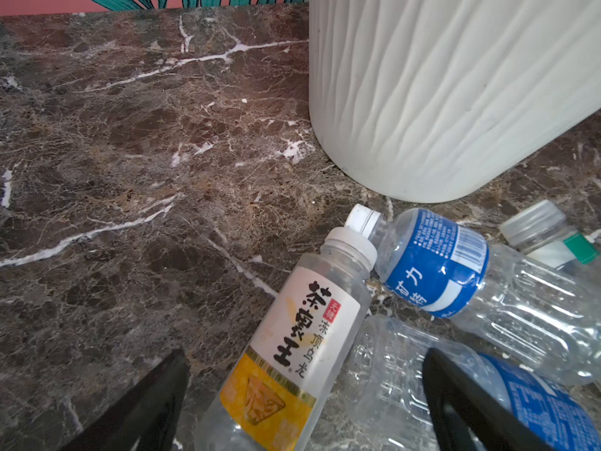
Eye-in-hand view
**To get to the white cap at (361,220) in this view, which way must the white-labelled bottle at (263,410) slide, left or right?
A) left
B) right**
B) right

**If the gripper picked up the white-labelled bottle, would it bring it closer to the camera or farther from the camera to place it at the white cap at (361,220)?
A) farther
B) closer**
A) farther

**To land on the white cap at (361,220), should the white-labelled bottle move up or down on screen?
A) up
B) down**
A) up

